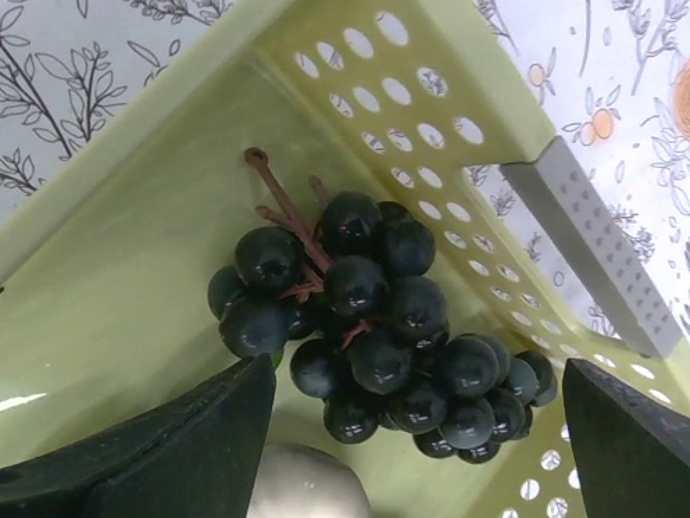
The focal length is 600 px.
Determine whether pixel (494, 333) is positioned at a distance of less than 10 centimetres from the camera.
=> no
Pixel (551, 454) vs pixel (108, 353), which is nearer the lens?
=> pixel (108, 353)
Distance from pixel (224, 238) to pixel (108, 353)? No need to be exact. Say it as you would aloud.
=> five centimetres
Find the depth of pixel (224, 238). No need to be exact. Say it as you would aloud.
=> nineteen centimetres
Does pixel (628, 149) sit beyond the 10 centimetres mark from the camera?
=> yes
If I'm looking through this camera, how far away is pixel (431, 361)? No need to be exact. Say it as you would aloud.
=> eighteen centimetres
Any idea how far pixel (551, 454) is from pixel (494, 333)? No need to be exact. Say it as you would aloud.
=> six centimetres
